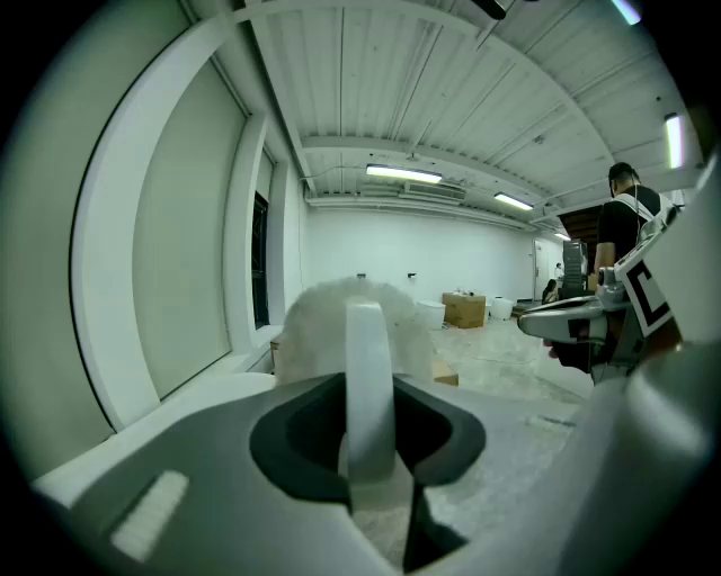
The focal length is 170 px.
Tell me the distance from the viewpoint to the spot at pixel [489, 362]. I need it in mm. 1661 mm
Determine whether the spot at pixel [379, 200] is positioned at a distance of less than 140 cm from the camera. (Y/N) N
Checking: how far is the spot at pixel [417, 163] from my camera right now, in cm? 233.0 cm
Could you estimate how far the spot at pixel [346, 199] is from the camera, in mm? 3043 mm
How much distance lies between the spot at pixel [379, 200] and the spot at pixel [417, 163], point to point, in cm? 99.7 cm
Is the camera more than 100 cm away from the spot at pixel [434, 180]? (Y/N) Y
